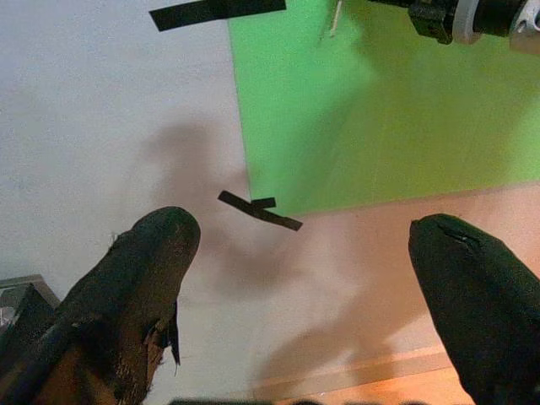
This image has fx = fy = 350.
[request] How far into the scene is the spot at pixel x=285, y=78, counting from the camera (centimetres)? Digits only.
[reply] 34.1
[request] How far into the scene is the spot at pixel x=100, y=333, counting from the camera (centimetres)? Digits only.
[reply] 5.8
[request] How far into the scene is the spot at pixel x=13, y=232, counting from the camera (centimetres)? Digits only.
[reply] 41.4
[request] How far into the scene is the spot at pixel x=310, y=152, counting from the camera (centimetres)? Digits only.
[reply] 39.7
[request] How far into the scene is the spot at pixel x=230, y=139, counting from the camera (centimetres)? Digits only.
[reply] 37.5
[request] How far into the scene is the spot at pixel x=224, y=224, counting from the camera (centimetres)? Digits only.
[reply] 44.7
